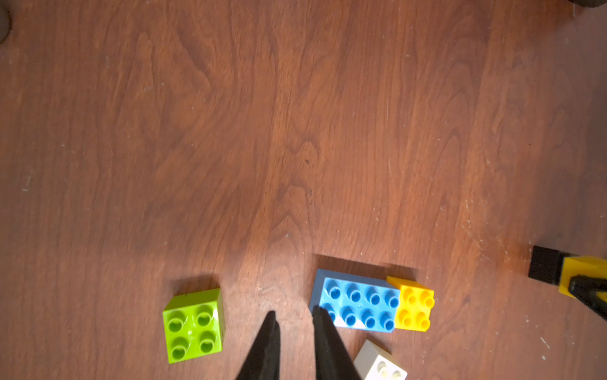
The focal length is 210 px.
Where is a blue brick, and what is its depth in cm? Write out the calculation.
Pixel: (359, 300)
Endpoints: (312, 294), (396, 309)
Size in pixels = sqrt((396 - 312)^2 + (309 - 294)^2) = 85 px
Physical size ≈ 6.3 cm
Depth = focal length * physical size / size in pixels = 210 * 6.3 / 85 = 15.6 cm
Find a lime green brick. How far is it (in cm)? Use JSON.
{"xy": [193, 314], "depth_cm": 13.2}
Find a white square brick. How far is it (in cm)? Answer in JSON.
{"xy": [376, 366], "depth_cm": 16.2}
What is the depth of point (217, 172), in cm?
14.9
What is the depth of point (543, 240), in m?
0.216
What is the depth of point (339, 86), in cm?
16.6
